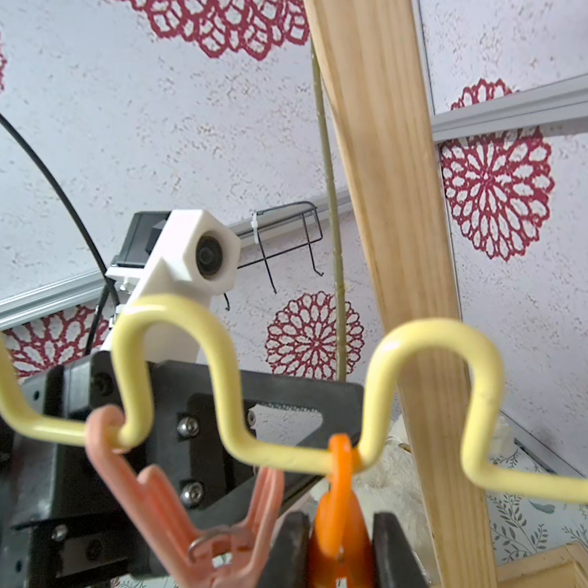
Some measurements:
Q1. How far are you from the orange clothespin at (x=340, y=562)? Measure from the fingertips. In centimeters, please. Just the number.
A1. 1.2

